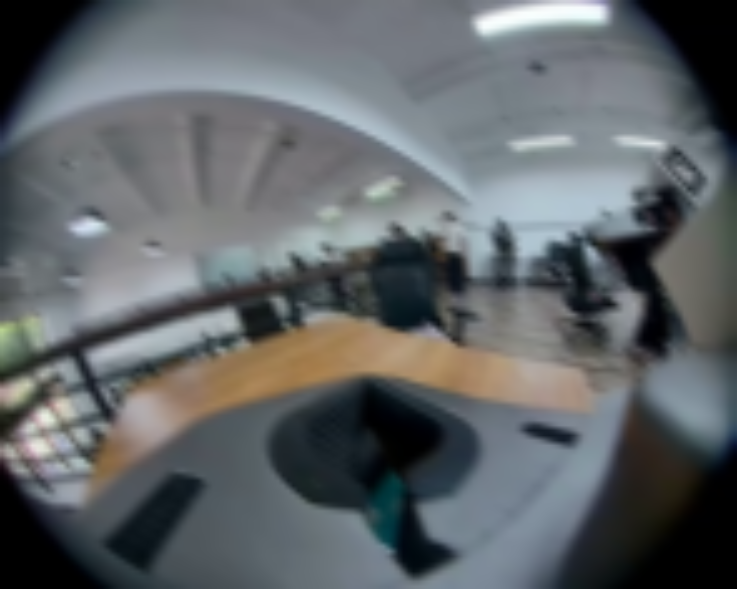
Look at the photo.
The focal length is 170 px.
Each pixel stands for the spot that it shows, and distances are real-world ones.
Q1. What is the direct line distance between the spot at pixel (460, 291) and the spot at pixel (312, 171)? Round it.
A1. Approx. 453 centimetres

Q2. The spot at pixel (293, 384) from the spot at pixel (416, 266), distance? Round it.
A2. Approx. 107 centimetres

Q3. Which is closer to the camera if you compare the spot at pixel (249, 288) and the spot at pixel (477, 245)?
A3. The spot at pixel (249, 288)

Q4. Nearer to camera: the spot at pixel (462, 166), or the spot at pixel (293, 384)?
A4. The spot at pixel (293, 384)

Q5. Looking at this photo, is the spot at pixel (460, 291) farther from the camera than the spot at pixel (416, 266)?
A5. Yes

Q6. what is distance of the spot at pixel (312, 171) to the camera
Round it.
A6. Approx. 380 centimetres

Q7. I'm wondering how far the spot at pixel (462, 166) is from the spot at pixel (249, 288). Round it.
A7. Approx. 483 centimetres

